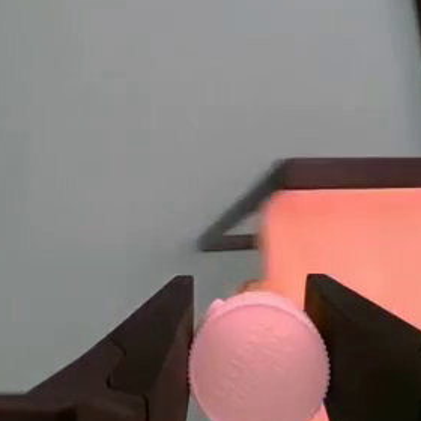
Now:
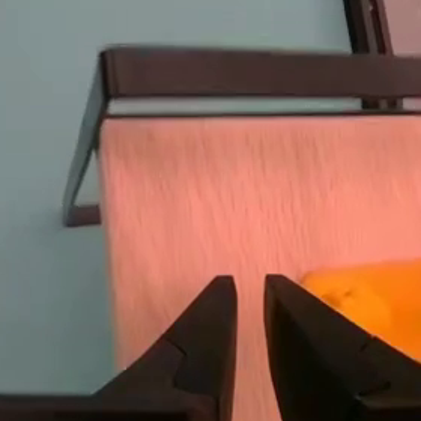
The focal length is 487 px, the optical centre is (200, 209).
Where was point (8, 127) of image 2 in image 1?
[162, 176]
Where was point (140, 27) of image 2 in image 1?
[260, 98]
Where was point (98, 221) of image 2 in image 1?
[227, 250]
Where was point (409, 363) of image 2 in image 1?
on the gripper
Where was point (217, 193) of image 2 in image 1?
[344, 239]
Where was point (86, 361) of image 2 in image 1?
hidden
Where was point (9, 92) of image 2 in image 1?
[164, 150]
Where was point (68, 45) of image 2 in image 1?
[206, 114]
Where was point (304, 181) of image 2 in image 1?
[401, 232]
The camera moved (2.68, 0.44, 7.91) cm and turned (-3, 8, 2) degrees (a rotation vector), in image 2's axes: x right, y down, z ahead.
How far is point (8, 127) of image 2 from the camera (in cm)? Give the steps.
Same point in image 1: (162, 176)
Lens distortion: small
With the camera's turn undone = (162, 176) rotated by (3, -8, -2) degrees = (90, 152)
Parallax in x = 90 − 8 = 82 px
Pixels from centre = 90 − 200 = -110 px
Depth = (focal length × move right − pixels from centre × move ahead) / parallax = (487 × 2.68 − (-110) × 7.91) / 82 = (1305.16 − (-870.1)) / 82 = 2175.26 / 82 = 26.5 cm
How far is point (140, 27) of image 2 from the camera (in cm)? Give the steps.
Same point in image 1: (260, 98)
Lens distortion: small
With the camera's turn undone = (260, 98) rotated by (3, -8, -2) degrees = (188, 71)
Parallax in x = 188 − 140 = 48 px
Pixels from centre = 188 − 200 = -12 px
Depth = (focal length × move right − pixels from centre × move ahead) / parallax = (487 × 2.68 − (-12) × 7.91) / 48 = (1305.16 − (-94.92)) / 48 = 1400.08 / 48 = 29.2 cm
